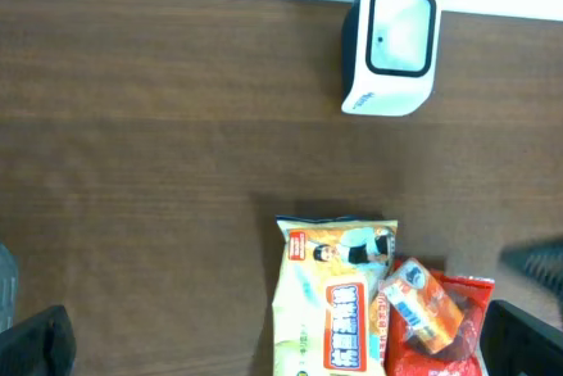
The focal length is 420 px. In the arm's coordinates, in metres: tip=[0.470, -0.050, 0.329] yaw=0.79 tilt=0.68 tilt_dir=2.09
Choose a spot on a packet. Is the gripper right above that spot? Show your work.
Packet: pixel (328, 306)
Where the gripper would land: (208, 274)
Gap right in the image ≈ 0.118 m
Gap up in the image ≈ -0.030 m
Image right, in the arm's axes = (cos(yaw), sin(yaw)) = (cos(0.79), sin(0.79)) = (0.704, 0.710)
Image up, in the arm's axes = (-sin(yaw), cos(yaw)) = (-0.710, 0.704)
Move = gap right × image right + gap up × image up = 0.118 × (0.704, 0.710) + (-0.030) × (-0.710, 0.704) = (0.104, 0.063) m
New position = tip + move = (0.470, -0.050) + (0.104, 0.063) = (0.574, 0.013) m
Distance to move = √(0.104² + 0.063²) = 0.122 m
Lined up (within 0.02 m)? 0.122 ≥ 0.02, so no
